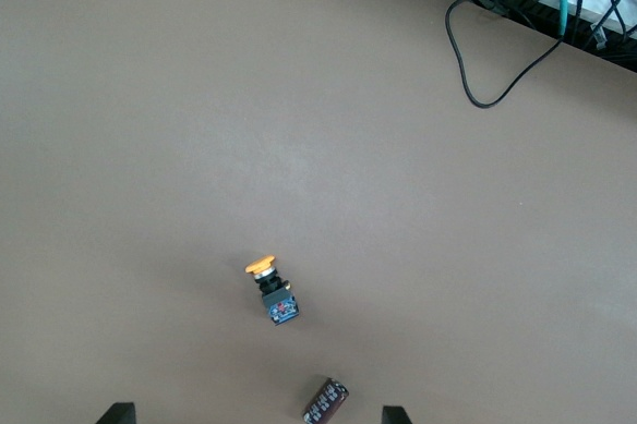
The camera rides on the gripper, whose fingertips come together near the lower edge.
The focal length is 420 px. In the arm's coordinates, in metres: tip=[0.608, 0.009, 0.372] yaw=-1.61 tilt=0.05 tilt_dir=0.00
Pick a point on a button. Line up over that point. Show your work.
Button: at (272, 285)
Where the gripper would land: (279, 292)
Error right in the picture ≈ -0.008 m
Error up in the picture ≈ 0.009 m
Picture right, in the arm's axes = (cos(yaw), sin(yaw)) = (cos(-1.61), sin(-1.61)) = (-0.039, -0.999)
Picture up, in the arm's axes = (-sin(yaw), cos(yaw)) = (0.999, -0.039)
Move = error right × picture right + error up × picture up = -0.008 × (-0.039, -0.999) + 0.009 × (0.999, -0.039) = (0.009, 0.008) m
Goal = tip + move = (0.608, 0.009) + (0.009, 0.008) = (0.617, 0.017) m
Length of the move = √(0.009² + 0.008²) = 0.012 m
Lined up before moving (within 0.02 m)? 0.012 < 0.02, so yes
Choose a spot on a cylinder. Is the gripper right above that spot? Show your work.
Cylinder: at (326, 404)
Where the gripper would land: (279, 292)
Error right in the picture ≈ 0.056 m
Error up in the picture ≈ -0.143 m
Picture right, in the arm's axes = (cos(yaw), sin(yaw)) = (cos(-1.61), sin(-1.61)) = (-0.039, -0.999)
Picture up, in the arm's axes = (-sin(yaw), cos(yaw)) = (0.999, -0.039)
Move = error right × picture right + error up × picture up = 0.056 × (-0.039, -0.999) + (-0.143) × (0.999, -0.039) = (-0.145, -0.050) m
Goal = tip + move = (0.608, 0.009) + (-0.145, -0.050) = (0.463, -0.041) m
Length of the move = √((-0.145)² + (-0.050)²) = 0.153 m
Lined up (within 0.02 m)? 0.153 ≥ 0.02, so no
